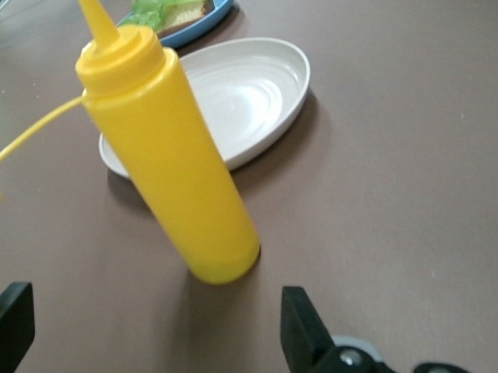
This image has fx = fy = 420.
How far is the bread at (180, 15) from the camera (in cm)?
58.9
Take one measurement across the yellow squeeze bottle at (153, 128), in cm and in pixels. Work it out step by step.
True size ≈ 4.3 cm
Endpoints: (116, 153), (195, 102)
Size in pixels = √((195 - 116)² + (153 - 102)²) = 94 px
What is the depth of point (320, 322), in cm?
12.2
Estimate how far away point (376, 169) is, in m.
0.27
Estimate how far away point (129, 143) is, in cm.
18.5
